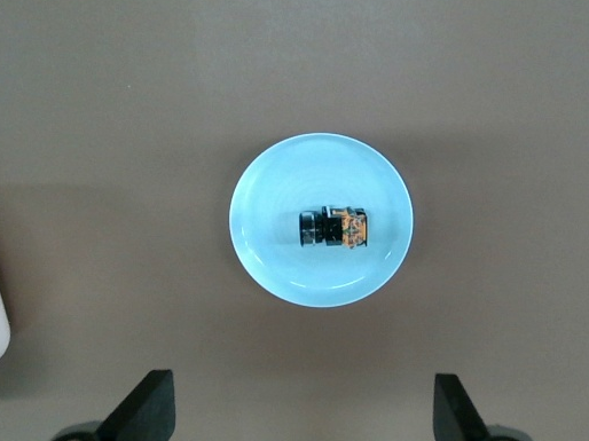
Width across the blue plate, please. Tell me briefly.
My estimate is 18.3 centimetres.
